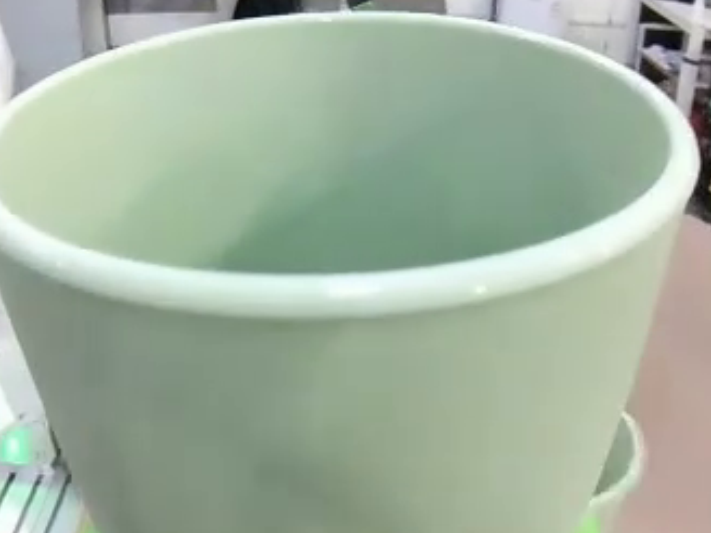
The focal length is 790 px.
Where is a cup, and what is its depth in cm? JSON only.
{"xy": [402, 345], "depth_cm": 5.8}
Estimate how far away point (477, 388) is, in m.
0.06
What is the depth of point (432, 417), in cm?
6.3
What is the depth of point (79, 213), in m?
0.10
